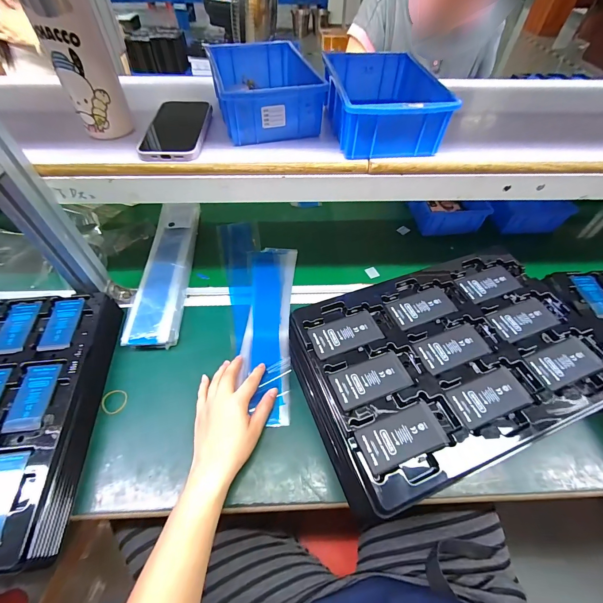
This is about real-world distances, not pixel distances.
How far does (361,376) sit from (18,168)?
45.1 centimetres

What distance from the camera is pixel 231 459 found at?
0.37 metres

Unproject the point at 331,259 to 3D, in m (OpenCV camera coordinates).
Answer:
(0.061, -0.084, 0.630)

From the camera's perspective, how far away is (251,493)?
1.240 feet

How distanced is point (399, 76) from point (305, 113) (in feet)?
0.65

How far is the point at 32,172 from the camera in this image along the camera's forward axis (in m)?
0.37

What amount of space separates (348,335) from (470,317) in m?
0.15

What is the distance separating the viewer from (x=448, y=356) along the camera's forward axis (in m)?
0.36

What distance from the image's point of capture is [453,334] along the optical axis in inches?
14.94

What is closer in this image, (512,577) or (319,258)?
(512,577)

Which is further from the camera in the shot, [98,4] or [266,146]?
[98,4]

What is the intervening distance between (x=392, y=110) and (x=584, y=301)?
432 mm

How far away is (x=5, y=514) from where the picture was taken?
1.063 ft

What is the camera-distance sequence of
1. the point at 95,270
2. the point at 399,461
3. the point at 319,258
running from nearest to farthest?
1. the point at 399,461
2. the point at 95,270
3. the point at 319,258

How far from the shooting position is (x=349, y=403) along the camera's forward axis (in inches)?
12.90

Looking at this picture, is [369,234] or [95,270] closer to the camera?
[95,270]

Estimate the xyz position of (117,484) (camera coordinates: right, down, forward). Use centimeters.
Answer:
(-22.4, 22.4, 38.2)

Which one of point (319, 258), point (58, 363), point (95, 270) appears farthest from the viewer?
point (319, 258)

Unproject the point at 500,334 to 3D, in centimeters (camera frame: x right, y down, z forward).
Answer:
(24.0, 4.0, 37.7)

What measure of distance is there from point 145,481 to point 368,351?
0.32 metres

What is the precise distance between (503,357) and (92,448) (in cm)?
51.7

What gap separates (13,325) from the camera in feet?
1.48

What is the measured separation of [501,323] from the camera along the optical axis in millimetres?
386
